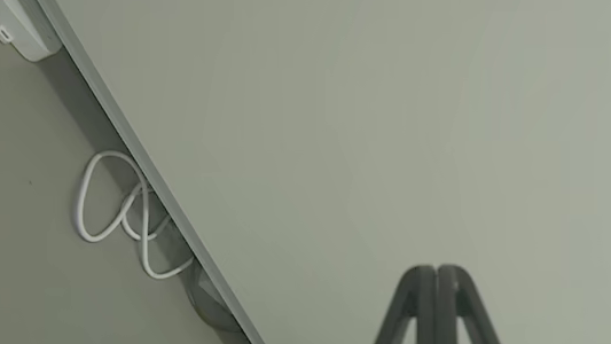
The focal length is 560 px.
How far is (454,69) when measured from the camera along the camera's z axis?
26.03 inches

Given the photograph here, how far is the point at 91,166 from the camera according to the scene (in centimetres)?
83.6

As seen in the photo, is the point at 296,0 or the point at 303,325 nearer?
the point at 296,0

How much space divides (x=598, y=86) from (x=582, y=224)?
0.621 ft

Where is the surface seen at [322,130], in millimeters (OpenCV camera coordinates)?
(24, -52, 738)

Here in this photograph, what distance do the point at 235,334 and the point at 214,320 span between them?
74mm

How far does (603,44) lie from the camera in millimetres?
601

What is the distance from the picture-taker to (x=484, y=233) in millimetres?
741

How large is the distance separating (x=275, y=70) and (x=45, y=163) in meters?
0.300

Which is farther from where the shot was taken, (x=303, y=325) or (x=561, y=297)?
(x=303, y=325)

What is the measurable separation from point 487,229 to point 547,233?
83mm

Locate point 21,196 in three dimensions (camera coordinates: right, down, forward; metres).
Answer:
(-0.313, 0.032, 0.728)

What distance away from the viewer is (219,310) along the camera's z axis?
0.966 meters

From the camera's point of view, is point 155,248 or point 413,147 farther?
point 155,248

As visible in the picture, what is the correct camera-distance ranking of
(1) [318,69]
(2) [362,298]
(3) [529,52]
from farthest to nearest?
(2) [362,298], (1) [318,69], (3) [529,52]

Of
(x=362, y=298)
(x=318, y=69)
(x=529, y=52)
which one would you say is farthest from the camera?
(x=362, y=298)

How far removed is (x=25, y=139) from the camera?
762 mm

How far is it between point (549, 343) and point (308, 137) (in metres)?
0.477

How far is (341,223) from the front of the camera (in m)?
0.789

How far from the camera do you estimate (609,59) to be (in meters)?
0.606

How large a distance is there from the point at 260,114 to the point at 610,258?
1.663 feet

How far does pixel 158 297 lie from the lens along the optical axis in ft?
2.850

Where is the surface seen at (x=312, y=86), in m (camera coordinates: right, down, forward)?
(0.012, -0.102, 0.716)
